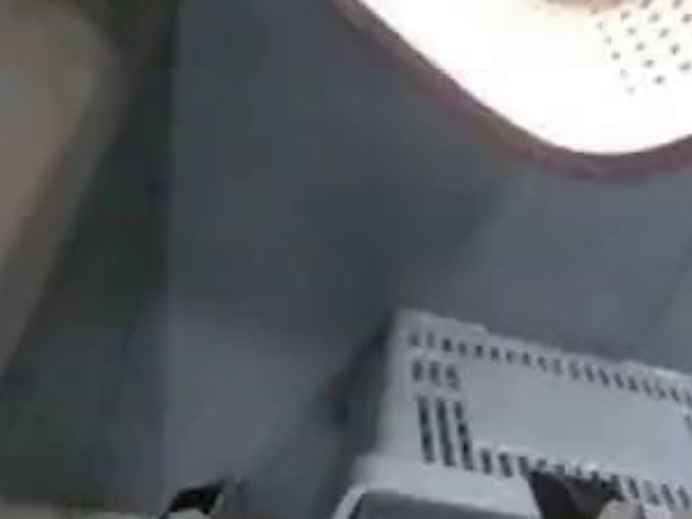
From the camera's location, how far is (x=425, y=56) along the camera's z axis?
11.71 inches

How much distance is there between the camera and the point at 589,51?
1.196 ft

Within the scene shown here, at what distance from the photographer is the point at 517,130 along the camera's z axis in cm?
31.6

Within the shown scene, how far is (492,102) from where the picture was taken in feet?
1.020

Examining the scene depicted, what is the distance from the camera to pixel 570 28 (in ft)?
1.229
